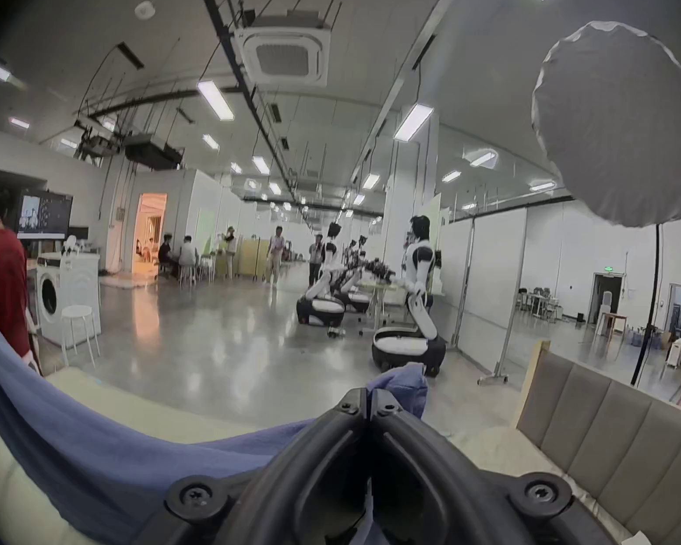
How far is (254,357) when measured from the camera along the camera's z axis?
2.35 metres

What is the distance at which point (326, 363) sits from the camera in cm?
243.7

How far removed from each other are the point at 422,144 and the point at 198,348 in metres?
6.41

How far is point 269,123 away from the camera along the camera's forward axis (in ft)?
22.00

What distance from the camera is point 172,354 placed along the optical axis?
6.747ft

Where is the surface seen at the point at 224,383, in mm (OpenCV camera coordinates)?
(-962, 876, 1756)

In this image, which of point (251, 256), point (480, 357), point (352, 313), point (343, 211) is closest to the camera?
point (480, 357)

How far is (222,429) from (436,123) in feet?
23.80

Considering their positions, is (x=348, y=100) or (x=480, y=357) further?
(x=348, y=100)

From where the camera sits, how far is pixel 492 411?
1.57 metres

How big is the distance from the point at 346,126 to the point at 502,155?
4.93m

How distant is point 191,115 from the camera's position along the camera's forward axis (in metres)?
5.87

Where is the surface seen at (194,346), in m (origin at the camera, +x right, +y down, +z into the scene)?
(-1.613, 0.769, 2.363)

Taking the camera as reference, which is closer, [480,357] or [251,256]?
[480,357]

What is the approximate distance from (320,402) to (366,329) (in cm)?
208.7

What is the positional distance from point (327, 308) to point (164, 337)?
7.485 ft

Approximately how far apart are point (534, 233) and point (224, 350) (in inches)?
398.46

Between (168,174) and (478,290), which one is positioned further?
(168,174)

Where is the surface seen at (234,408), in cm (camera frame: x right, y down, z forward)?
(-75.2, 91.3, 146.5)

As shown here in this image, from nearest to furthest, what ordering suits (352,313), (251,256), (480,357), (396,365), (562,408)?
1. (562,408)
2. (396,365)
3. (480,357)
4. (352,313)
5. (251,256)

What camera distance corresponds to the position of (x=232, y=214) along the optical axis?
7.42 m

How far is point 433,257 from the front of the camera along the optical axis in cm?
214.5

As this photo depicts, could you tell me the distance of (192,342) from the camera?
97.23 inches
